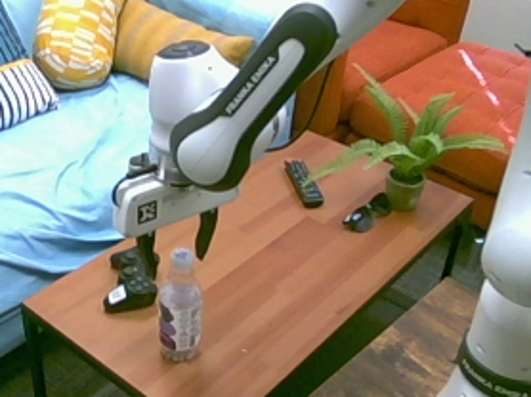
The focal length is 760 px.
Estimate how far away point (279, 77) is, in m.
0.794
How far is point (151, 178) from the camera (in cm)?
102.5
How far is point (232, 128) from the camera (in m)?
0.838
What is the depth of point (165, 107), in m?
0.956
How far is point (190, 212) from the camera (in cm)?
108.0
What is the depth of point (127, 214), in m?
1.014
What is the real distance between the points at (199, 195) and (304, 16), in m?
0.367
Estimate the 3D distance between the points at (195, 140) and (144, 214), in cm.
20.3
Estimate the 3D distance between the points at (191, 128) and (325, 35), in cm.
18.3
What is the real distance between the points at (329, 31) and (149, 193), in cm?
35.1
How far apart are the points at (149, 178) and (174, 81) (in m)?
0.150
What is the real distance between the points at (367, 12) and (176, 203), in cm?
39.4
